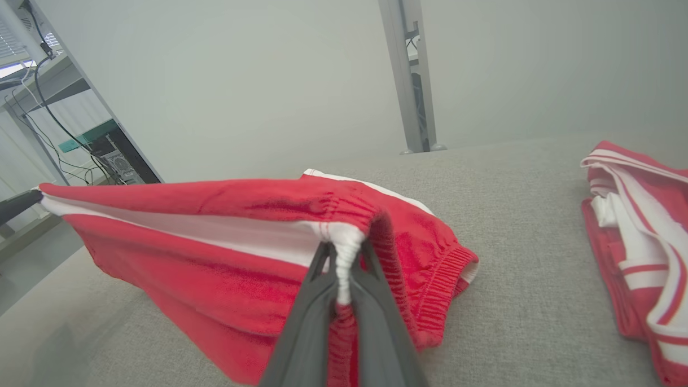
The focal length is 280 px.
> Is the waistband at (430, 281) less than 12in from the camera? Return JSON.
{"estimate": true}
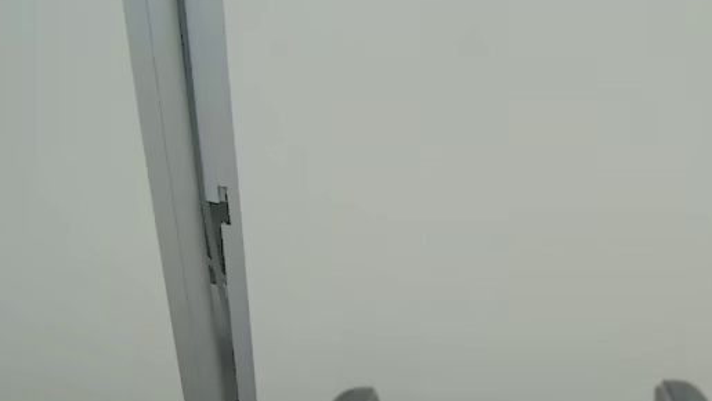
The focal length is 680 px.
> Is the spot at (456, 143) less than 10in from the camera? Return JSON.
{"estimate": false}
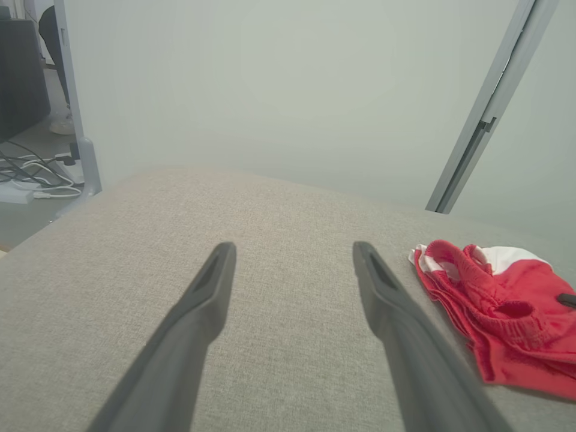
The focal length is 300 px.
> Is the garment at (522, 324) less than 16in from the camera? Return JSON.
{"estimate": true}
